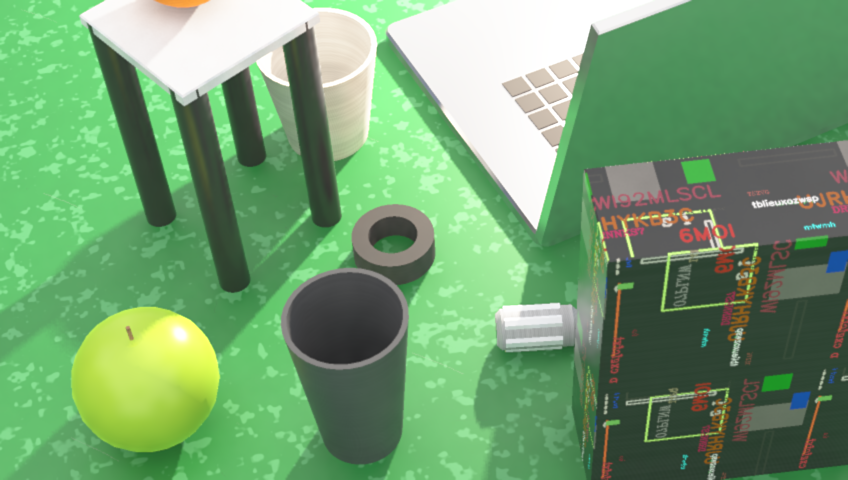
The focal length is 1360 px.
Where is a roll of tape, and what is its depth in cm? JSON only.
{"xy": [394, 225], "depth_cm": 89.1}
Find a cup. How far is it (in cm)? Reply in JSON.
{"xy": [350, 334], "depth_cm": 77.3}
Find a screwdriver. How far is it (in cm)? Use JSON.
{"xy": [535, 327], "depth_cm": 81.3}
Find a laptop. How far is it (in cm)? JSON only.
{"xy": [623, 86], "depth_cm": 74.2}
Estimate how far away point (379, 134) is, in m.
0.962
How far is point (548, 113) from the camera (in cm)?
94.9
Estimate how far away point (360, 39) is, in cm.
92.9
